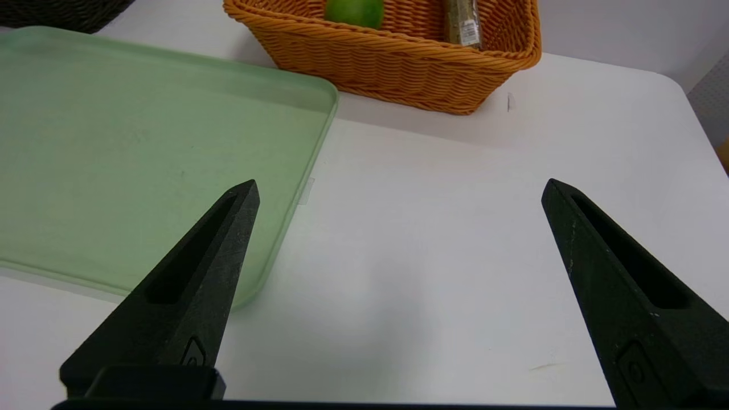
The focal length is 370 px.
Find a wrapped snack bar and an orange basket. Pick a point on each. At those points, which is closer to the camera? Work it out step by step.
Wrapped snack bar: at (462, 20), depth ≈ 39.6 cm
Orange basket: at (399, 69), depth ≈ 35.4 cm
Depths: 35.4 < 39.6
Closer to the camera: orange basket
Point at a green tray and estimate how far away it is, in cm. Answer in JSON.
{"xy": [113, 143], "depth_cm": 33.7}
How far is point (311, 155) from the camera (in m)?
0.347
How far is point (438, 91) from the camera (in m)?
0.373
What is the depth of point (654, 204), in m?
0.347
